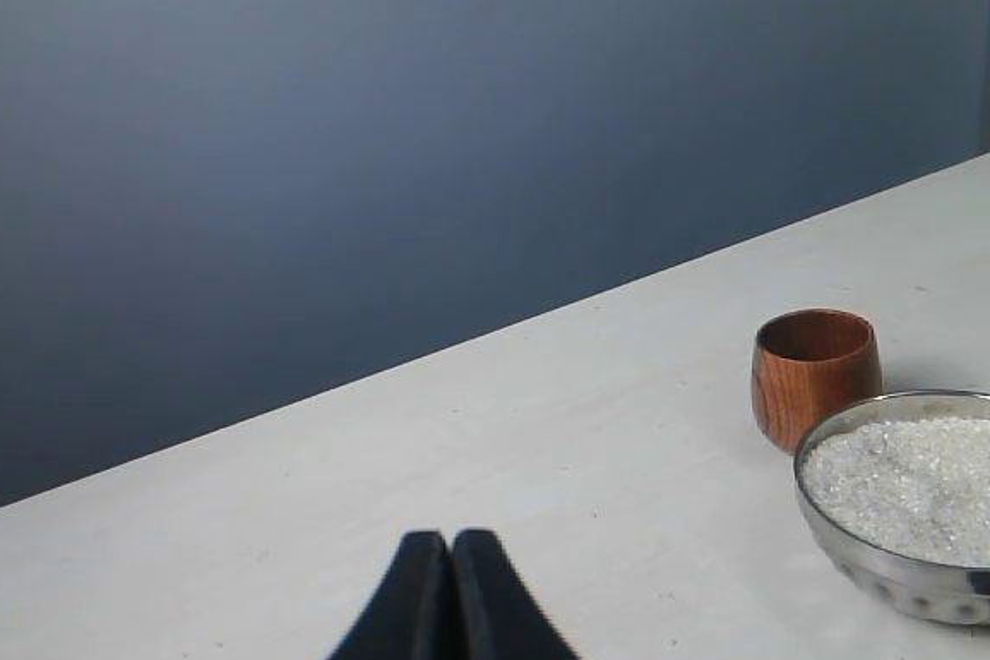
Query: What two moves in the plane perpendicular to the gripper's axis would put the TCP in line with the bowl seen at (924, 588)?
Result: Move the gripper 21.6 centimetres right and 15.4 centimetres down.
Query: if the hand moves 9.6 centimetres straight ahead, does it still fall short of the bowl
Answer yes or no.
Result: yes
